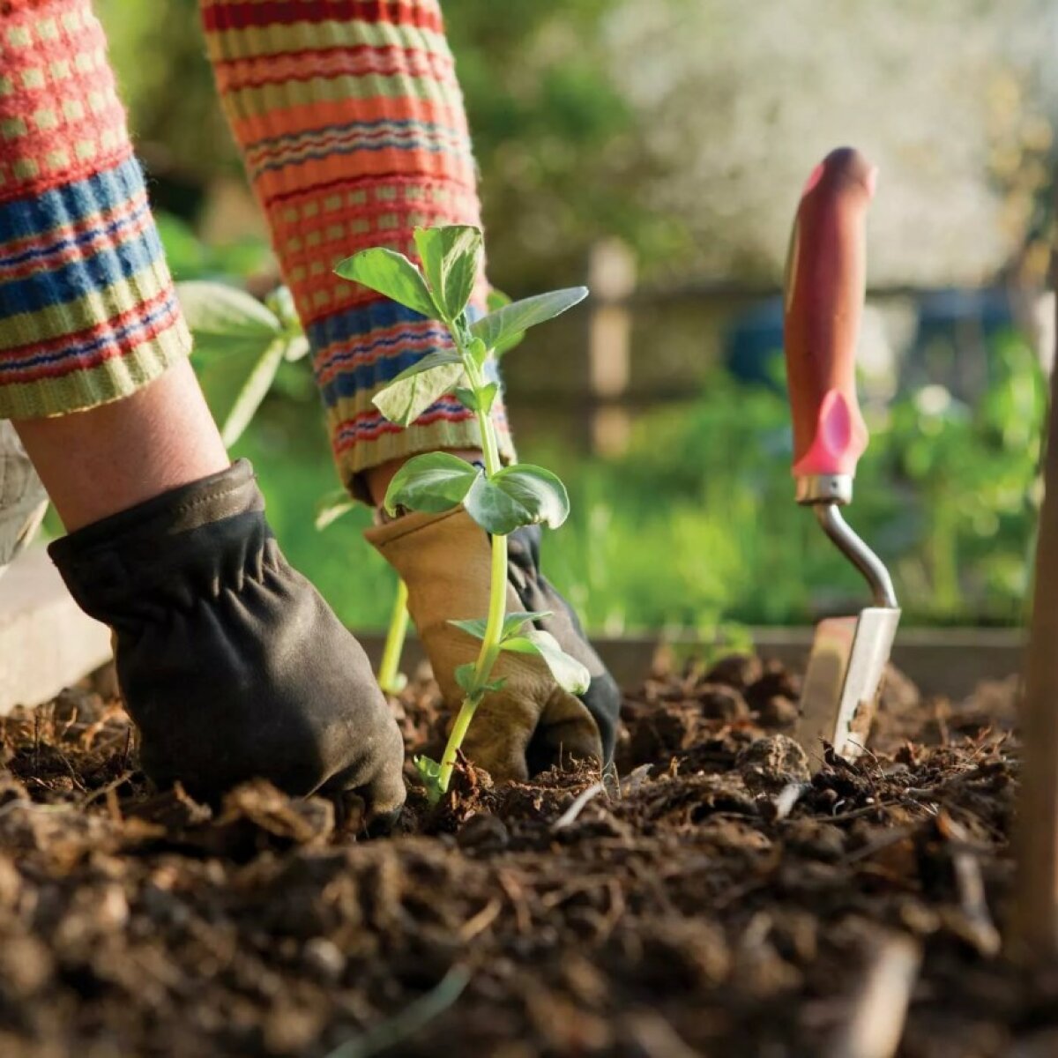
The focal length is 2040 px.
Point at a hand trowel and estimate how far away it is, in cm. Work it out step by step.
Location: (835, 444)
Opposite edges: (826, 157), (847, 757)
Apparent size = √((847 − 826)² + (757 − 157)²) = 600 px
Physical size ≈ 27.2 cm
Depth = focal length × physical size ÷ apparent size = 2040 × 27.2 ÷ 600 = 92.5 cm
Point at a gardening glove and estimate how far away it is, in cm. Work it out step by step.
Location: (233, 650)
Opposite edges: (115, 517), (382, 824)
Apparent size = √((382 − 115)² + (824 − 517)²) = 407 px
Physical size ≈ 15.0 cm
Depth = focal length × physical size ÷ apparent size = 2040 × 15.0 ÷ 407 = 75.2 cm
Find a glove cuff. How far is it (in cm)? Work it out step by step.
Location: (168, 548)
Opposite edges: (67, 586), (264, 512)
Apparent size = √((264 − 67)² + (586 − 512)²) = 210 px
Physical size ≈ 7.7 cm
Depth = focal length × physical size ÷ apparent size = 2040 × 7.7 ÷ 210 = 74.8 cm
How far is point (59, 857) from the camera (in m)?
0.669
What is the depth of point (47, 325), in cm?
74.4
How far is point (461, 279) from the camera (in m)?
0.770
